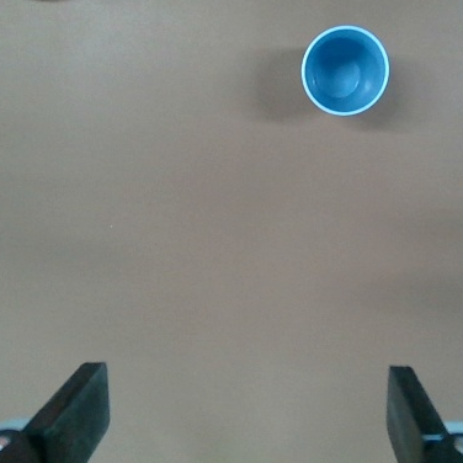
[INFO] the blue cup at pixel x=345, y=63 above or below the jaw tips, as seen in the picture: above
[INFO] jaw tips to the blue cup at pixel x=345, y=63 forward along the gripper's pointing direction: 385 millimetres
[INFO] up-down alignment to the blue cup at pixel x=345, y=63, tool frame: up by 172 millimetres
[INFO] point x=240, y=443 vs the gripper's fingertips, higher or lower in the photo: lower
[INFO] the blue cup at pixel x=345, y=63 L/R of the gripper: right
